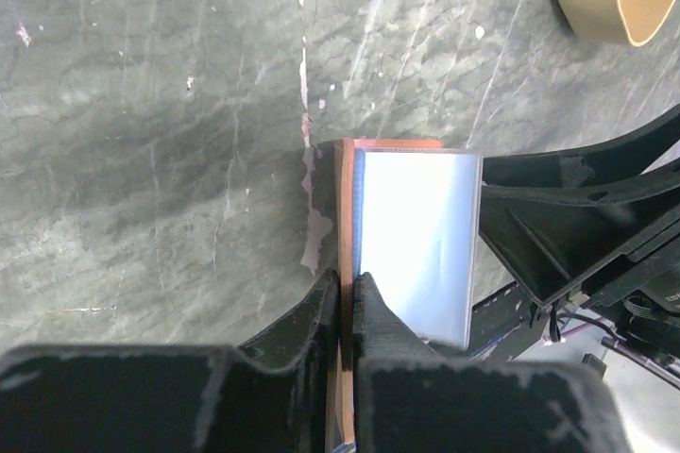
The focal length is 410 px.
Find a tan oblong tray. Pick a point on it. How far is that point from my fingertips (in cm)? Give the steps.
Where the fingertips would meet: pixel (350, 277), depth ≈ 14.9 cm
Tan oblong tray: pixel (608, 21), depth ≈ 24.9 cm
Ahead = object depth − fingertip depth = 24.9 − 14.9 = 10.0 cm
Right of the fingertips ≈ 15.5 cm
Down from the fingertips ≈ -14.6 cm
Total distance = √(ahead² + right² + down²) = √(10.0² + 15.5² + (-14.6)²) = 23.5 cm
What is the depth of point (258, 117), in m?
0.17
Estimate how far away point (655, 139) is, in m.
0.22
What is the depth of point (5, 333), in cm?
14.4
